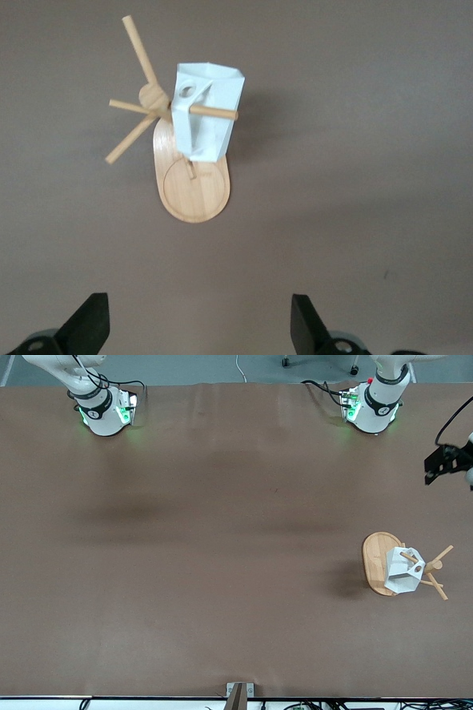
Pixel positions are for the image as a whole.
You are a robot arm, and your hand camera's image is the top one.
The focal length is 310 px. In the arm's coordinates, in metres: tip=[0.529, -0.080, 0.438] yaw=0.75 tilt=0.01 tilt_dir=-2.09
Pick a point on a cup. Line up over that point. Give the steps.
Cup: at (205, 83)
Going straight down, the gripper lands at: (217, 207)
Error right in the image ≈ -0.004 m
Error up in the image ≈ 0.168 m
Image right, in the arm's axes = (cos(yaw), sin(yaw)) = (cos(0.75), sin(0.75)) = (0.732, 0.682)
Image up, in the arm's axes = (-sin(yaw), cos(yaw)) = (-0.682, 0.732)
Move = error right × image right + error up × image up = -0.004 × (0.732, 0.682) + 0.168 × (-0.682, 0.732) = (-0.118, 0.120) m
New position = tip + move = (0.529, -0.080) + (-0.118, 0.120) = (0.411, 0.040) m
Length of the move = √((-0.118)² + 0.120²) = 0.168 m
Already lined up (within 0.02 m)? 0.168 ≥ 0.02, so no
